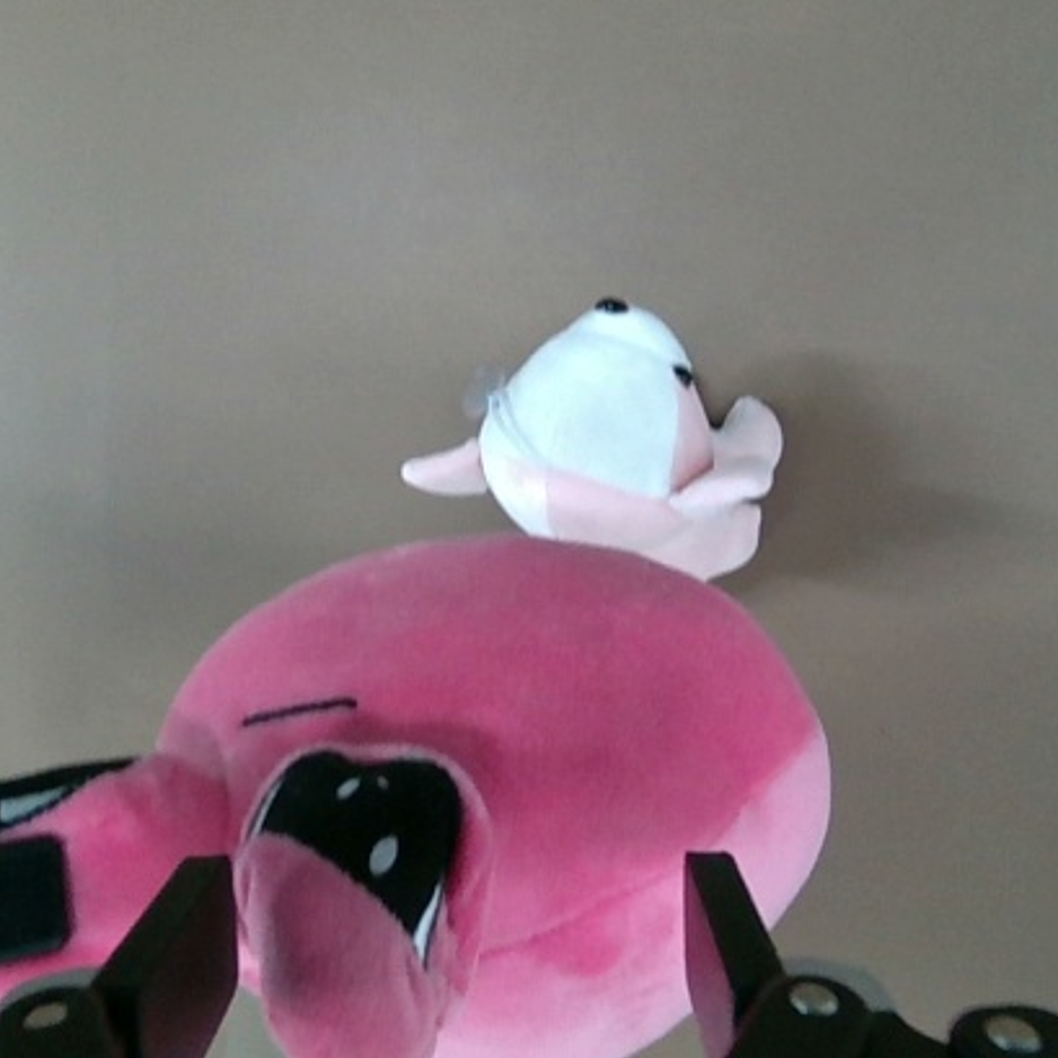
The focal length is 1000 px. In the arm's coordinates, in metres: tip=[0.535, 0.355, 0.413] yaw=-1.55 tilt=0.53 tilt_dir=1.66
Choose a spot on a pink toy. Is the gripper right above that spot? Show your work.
Pink toy: pixel (456, 754)
Going straight down, the gripper lands at: (488, 863)
Offset right in the image ≈ -0.015 m
Offset up in the image ≈ 0.013 m
Image right, in the arm's axes = (cos(yaw), sin(yaw)) = (cos(-1.55), sin(-1.55)) = (0.021, -1.000)
Image up, in the arm's axes = (-sin(yaw), cos(yaw)) = (1.000, 0.021)
Move = offset right × image right + offset up × image up = -0.015 × (0.021, -1.000) + 0.013 × (1.000, 0.021) = (0.013, 0.015) m
New position = tip + move = (0.535, 0.355) + (0.013, 0.015) = (0.548, 0.370) m
Distance to move = √(0.013² + 0.015²) = 0.01985 m
Lined up (within 0.02 m)? 0.01985 < 0.02, so yes
